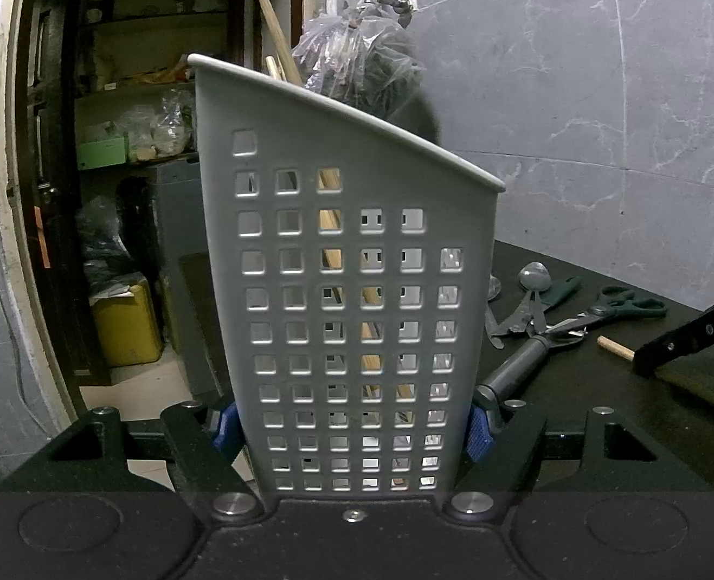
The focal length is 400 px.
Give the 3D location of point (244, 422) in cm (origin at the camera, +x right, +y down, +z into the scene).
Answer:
(-3.2, 3.8, 10.7)

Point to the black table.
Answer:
[639, 416]

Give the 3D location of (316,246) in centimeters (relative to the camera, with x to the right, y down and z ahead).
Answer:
(-0.9, -1.0, 9.0)

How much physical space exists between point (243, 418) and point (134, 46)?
85.02 inches

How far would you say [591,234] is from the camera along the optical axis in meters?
0.482

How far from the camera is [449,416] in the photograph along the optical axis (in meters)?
0.106

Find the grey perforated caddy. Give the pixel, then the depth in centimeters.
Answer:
(350,268), 9.2 centimeters

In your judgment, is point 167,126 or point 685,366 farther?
point 167,126

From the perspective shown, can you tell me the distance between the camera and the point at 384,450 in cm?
11.2

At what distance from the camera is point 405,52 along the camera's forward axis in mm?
592

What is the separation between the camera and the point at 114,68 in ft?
4.912

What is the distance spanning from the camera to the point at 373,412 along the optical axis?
4.31 inches

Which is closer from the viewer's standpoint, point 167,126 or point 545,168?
point 545,168

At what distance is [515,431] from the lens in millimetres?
83

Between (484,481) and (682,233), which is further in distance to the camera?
(682,233)

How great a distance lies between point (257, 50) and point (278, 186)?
191.0 centimetres

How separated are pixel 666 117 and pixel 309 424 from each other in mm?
504

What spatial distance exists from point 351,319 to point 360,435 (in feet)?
0.122

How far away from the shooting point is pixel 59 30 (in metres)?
0.968
